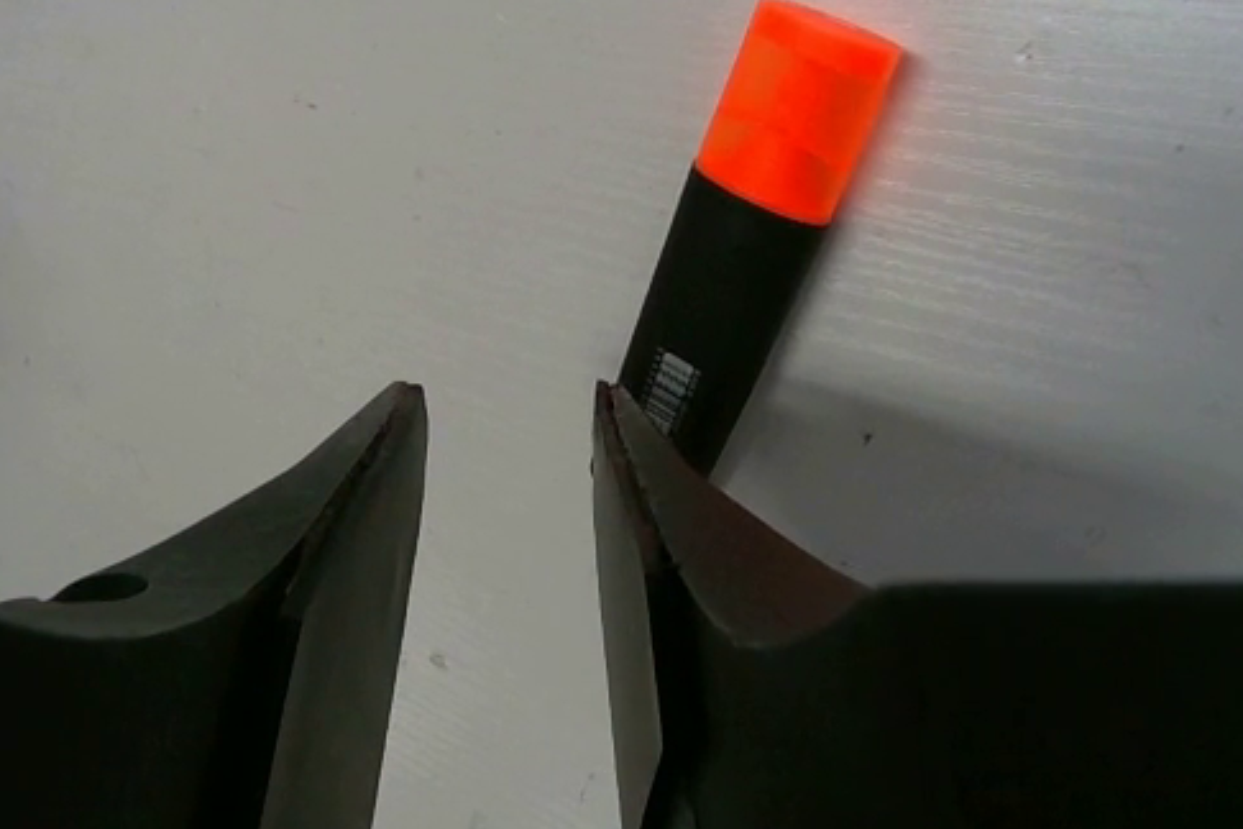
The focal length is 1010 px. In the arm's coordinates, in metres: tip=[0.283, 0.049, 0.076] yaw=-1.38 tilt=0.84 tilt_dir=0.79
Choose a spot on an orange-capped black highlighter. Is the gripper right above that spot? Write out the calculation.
Orange-capped black highlighter: pixel (801, 98)
Where the gripper would land: (668, 328)
Offset right in the image ≈ 0.024 m
Offset up in the image ≈ 0.044 m
Image right, in the arm's axes = (cos(yaw), sin(yaw)) = (cos(-1.38), sin(-1.38)) = (0.190, -0.982)
Image up, in the arm's axes = (-sin(yaw), cos(yaw)) = (0.982, 0.190)
Move = offset right * image right + offset up * image up = 0.024 * (0.190, -0.982) + 0.044 * (0.982, 0.190) = (0.048, -0.015) m
New position = tip + move = (0.283, 0.049) + (0.048, -0.015) = (0.331, 0.034) m
Length of the move = sqrt(0.048^2 + (-0.015)^2) = 0.050 m
Lined up (within 0.02 m)? 0.050 >= 0.02, so no
